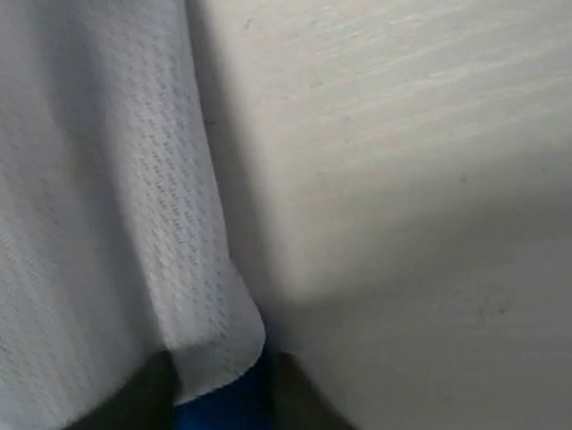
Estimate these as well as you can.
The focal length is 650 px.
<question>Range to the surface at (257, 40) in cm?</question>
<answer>11.9</answer>
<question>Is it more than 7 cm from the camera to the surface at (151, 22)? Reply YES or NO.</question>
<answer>YES.</answer>
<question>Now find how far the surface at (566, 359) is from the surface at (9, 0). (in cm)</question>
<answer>12.1</answer>
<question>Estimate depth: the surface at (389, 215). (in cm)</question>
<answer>12.3</answer>
